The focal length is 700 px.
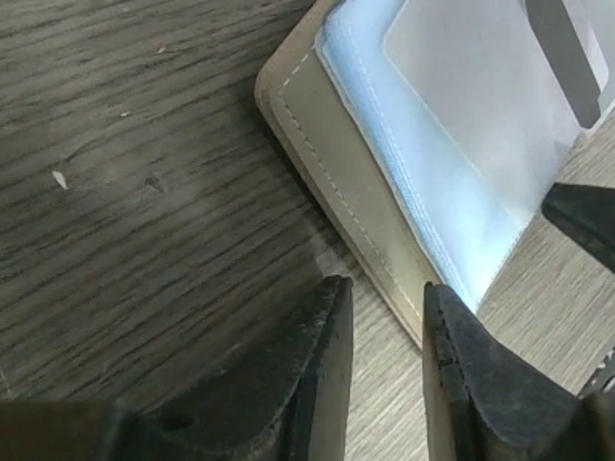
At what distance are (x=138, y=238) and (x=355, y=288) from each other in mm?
58

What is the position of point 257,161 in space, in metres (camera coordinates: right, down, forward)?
(-0.009, -0.013, 0.129)

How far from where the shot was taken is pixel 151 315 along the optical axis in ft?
0.396

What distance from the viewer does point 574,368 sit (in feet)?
0.882

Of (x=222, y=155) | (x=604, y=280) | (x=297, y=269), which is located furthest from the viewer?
(x=604, y=280)

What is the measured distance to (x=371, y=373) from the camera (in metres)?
0.170

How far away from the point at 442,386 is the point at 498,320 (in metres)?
0.131

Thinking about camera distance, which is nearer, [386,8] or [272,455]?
[272,455]

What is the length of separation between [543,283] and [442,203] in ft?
0.296

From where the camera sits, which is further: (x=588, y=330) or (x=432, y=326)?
(x=588, y=330)

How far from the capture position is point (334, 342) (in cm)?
11.5

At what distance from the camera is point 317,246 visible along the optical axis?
0.146 metres

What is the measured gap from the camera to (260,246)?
134 millimetres

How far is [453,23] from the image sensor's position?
142 mm

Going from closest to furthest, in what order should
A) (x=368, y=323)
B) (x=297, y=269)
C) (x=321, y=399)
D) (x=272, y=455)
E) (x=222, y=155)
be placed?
(x=272, y=455) → (x=321, y=399) → (x=222, y=155) → (x=297, y=269) → (x=368, y=323)

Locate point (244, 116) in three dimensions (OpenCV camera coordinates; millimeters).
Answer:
(-11, -20, 125)

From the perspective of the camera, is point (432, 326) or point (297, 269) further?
point (297, 269)

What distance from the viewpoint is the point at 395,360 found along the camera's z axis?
17.6cm

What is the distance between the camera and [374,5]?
0.127 m

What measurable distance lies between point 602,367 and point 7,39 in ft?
0.892

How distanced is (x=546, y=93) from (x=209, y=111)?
0.319ft

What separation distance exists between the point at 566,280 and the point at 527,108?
9.4 cm

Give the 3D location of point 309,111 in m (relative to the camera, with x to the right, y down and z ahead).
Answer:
(0.001, -0.022, 0.126)
